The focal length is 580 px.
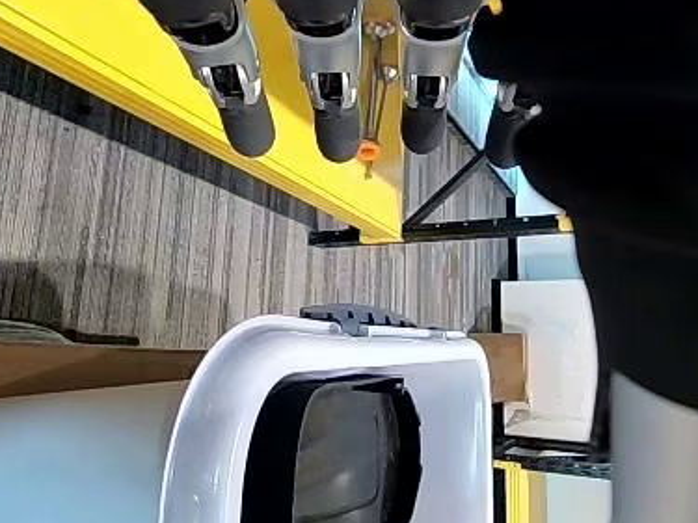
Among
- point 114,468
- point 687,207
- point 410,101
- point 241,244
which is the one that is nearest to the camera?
point 687,207

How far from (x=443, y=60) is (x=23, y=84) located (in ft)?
1.950

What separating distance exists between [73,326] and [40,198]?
0.139 m

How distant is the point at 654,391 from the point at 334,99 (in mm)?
131

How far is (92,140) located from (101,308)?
0.624 feet

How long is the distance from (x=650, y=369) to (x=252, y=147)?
0.139 m

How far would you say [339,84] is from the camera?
16.7 centimetres

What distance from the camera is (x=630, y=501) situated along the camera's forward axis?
0.243 ft

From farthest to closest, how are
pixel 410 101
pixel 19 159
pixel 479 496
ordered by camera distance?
pixel 19 159
pixel 479 496
pixel 410 101

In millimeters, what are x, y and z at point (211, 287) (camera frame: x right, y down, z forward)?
(-193, 38, 830)

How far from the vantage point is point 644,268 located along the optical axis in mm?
59

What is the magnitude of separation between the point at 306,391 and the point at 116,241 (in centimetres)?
45.9

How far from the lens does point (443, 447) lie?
539 millimetres

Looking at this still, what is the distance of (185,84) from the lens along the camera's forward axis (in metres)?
0.563

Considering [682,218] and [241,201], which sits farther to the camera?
[241,201]

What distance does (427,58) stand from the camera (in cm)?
15.3

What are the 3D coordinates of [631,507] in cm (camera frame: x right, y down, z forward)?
(3.7, 3.2, 7.4)

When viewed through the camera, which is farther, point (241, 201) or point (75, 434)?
point (241, 201)

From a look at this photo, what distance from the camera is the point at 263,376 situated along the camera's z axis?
8.89 inches

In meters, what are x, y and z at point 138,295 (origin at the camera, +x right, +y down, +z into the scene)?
(-0.254, 0.041, 0.718)

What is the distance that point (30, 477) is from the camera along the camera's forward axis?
0.272m

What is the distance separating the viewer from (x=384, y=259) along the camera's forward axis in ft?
4.391

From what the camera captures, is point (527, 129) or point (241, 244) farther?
point (241, 244)
